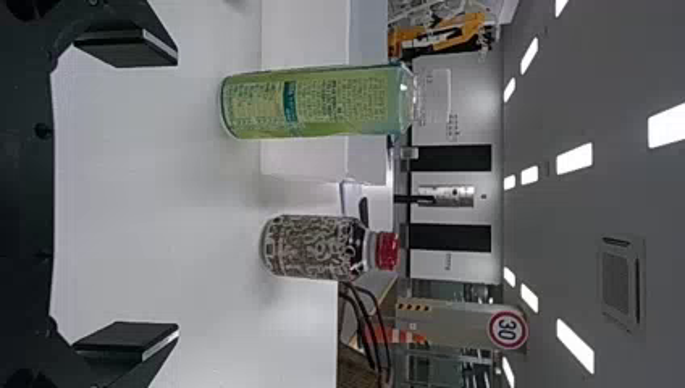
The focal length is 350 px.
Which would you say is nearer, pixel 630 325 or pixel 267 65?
pixel 267 65

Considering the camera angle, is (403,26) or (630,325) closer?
(630,325)

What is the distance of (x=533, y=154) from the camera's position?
5.985m

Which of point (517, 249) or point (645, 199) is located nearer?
point (645, 199)

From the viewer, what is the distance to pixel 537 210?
5.738 meters

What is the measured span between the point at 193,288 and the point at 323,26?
249 mm

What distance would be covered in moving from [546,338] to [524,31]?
5.440 meters

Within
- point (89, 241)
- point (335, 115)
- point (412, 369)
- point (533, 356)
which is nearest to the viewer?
point (89, 241)

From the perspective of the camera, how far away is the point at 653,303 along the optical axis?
2.902 metres

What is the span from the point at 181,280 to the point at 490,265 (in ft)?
28.554

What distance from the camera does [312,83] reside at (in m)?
0.248

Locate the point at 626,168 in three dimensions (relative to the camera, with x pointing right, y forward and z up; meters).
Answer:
(2.640, 3.302, 0.223)

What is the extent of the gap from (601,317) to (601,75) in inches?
103.04

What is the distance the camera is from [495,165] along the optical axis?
26.520ft

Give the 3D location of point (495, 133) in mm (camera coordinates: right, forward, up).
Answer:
(3405, 8097, 1366)

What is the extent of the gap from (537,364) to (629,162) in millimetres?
3730

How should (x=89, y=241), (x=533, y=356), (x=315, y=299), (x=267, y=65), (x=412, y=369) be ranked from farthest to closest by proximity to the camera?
(x=412, y=369), (x=533, y=356), (x=315, y=299), (x=267, y=65), (x=89, y=241)

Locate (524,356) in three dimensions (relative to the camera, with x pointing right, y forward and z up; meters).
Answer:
(3.093, 6.111, -2.883)

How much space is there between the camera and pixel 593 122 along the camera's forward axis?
3962mm

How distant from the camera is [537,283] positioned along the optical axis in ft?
18.496

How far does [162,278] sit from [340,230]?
147mm

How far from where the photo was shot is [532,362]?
568.4 centimetres

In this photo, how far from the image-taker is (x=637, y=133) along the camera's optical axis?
10.345ft
